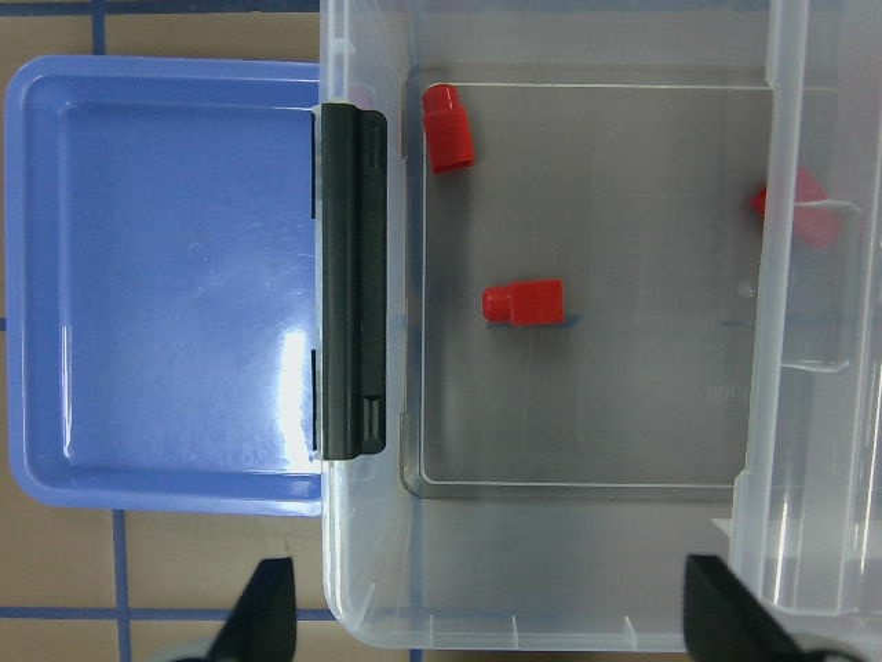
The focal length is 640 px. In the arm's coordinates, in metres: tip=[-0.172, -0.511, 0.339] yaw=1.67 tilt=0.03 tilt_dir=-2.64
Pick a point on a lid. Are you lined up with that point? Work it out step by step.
Lid: at (160, 228)
Going straight down, the gripper lands at: (466, 374)
Error right in the picture ~ -0.235 m
Error up in the picture ~ 0.116 m
Picture right, in the arm's axes = (cos(yaw), sin(yaw)) = (cos(1.67), sin(1.67)) = (-0.099, 0.995)
Picture up, in the arm's axes = (-sin(yaw), cos(yaw)) = (-0.995, -0.099)
Move = error right * picture right + error up * picture up = -0.235 * (-0.099, 0.995) + 0.116 * (-0.995, -0.099) = (-0.092, -0.245) m
New position = tip + move = (-0.172, -0.511) + (-0.092, -0.245) = (-0.264, -0.756) m
Length of the move = sqrt((-0.092)**2 + (-0.245)**2) = 0.262 m
Lined up (within 0.02 m)? 0.262 >= 0.02, so no
